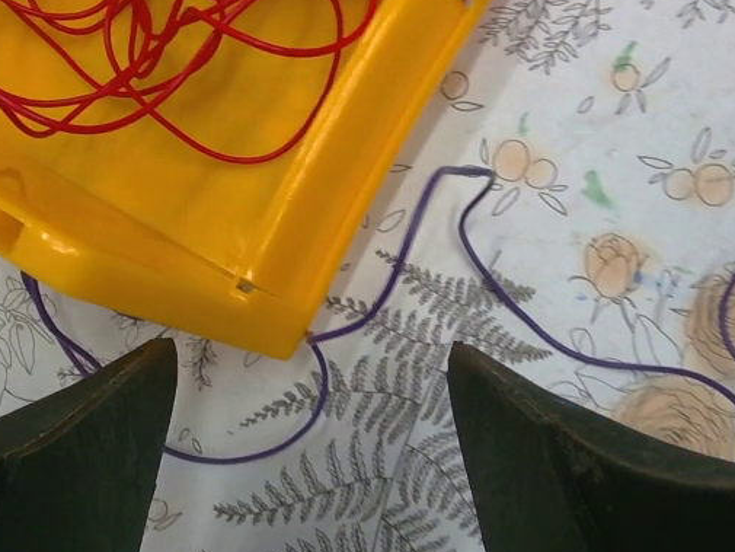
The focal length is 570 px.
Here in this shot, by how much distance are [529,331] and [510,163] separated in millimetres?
52

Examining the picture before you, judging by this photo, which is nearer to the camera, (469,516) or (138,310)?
(138,310)

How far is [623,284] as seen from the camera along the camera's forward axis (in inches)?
7.07

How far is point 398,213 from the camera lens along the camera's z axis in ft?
0.59

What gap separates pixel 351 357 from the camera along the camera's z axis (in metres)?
0.18

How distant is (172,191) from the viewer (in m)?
0.17

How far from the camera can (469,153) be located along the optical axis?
18.0 cm

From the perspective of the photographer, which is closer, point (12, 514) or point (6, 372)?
point (12, 514)

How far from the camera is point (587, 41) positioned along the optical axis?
182 mm

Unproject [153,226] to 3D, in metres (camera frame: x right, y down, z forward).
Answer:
(-0.067, -0.015, 0.174)

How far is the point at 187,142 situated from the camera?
0.552ft

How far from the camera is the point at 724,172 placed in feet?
0.59

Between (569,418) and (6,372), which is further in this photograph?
(6,372)

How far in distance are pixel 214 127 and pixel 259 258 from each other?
65mm

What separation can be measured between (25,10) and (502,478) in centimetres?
18.3

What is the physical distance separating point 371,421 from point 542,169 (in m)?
0.09

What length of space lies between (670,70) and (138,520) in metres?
0.19

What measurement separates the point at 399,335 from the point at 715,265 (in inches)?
3.83

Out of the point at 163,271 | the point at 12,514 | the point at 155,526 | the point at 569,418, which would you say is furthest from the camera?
the point at 155,526

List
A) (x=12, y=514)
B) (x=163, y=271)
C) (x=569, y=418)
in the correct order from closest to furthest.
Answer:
(x=12, y=514) → (x=569, y=418) → (x=163, y=271)

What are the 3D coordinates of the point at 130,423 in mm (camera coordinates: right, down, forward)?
(-47, 29, 109)

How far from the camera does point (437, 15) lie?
0.14 meters

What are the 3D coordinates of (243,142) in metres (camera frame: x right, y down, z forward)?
(-0.039, -0.042, 0.176)
